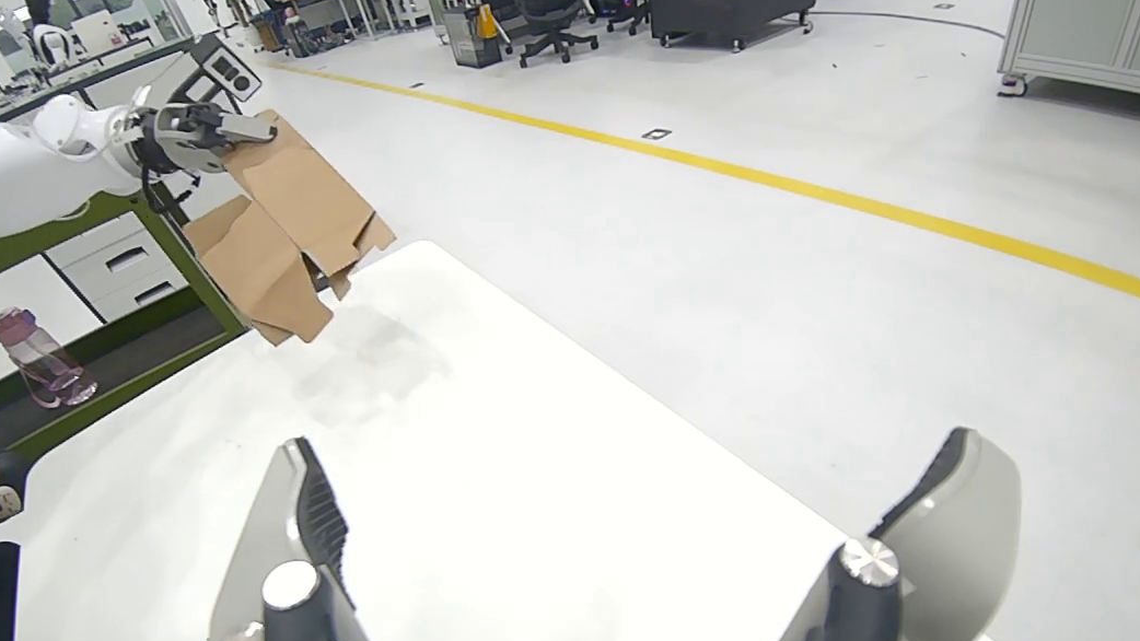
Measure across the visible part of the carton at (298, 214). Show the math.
Real size ~ 16.1 cm
Edge pixels: (223, 289), (339, 174)
Size in pixels = sqrt((339 - 223)**2 + (289 - 174)**2) = 163 px
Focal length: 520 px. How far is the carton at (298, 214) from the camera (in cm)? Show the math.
Distance from the camera = focal length * real size / size in pixels = 520 * 16.1 / 163 = 51.4 cm
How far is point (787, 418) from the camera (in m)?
1.171
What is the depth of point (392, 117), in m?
2.931
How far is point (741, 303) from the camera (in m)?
1.449
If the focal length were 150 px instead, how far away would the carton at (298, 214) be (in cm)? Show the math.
Distance from the camera = focal length * real size / size in pixels = 150 * 16.1 / 163 = 14.8 cm
